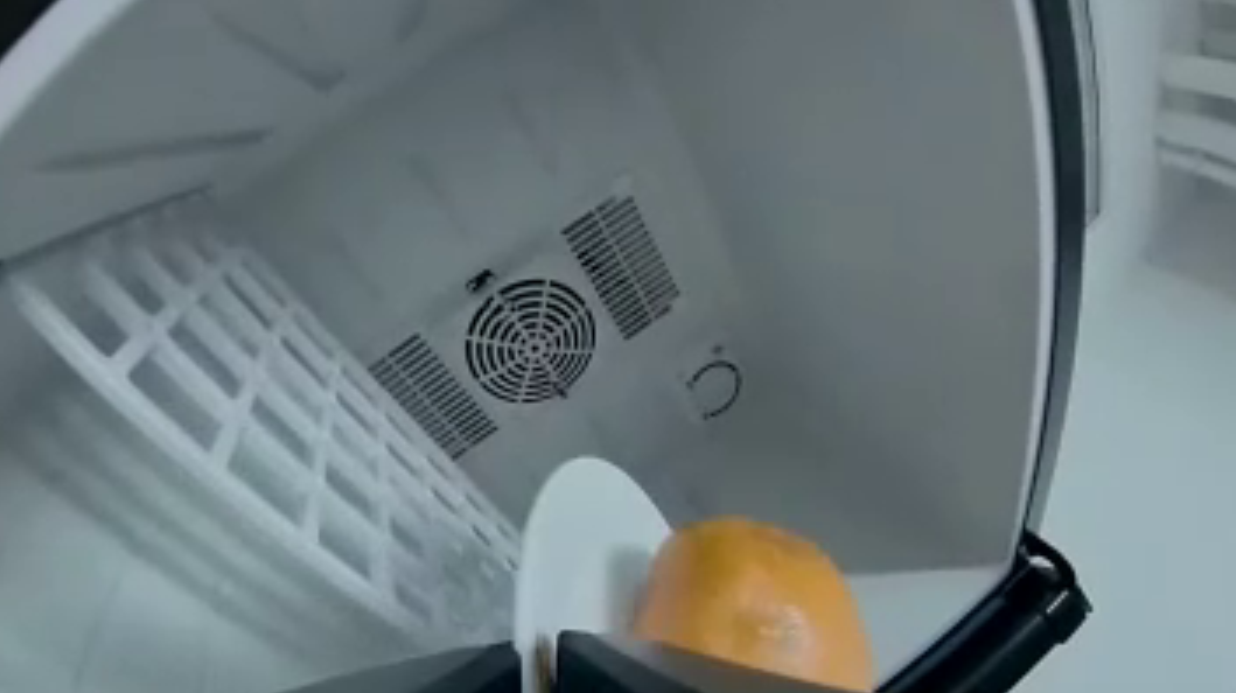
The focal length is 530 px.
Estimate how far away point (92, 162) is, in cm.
8.5
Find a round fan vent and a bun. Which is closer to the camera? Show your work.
Round fan vent: at (523, 334), depth ≈ 30.1 cm
Bun: at (747, 610), depth ≈ 12.6 cm
Comparison: 12.6 < 30.1
Closer to the camera: bun
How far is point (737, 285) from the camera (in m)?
0.336
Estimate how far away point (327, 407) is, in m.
0.209
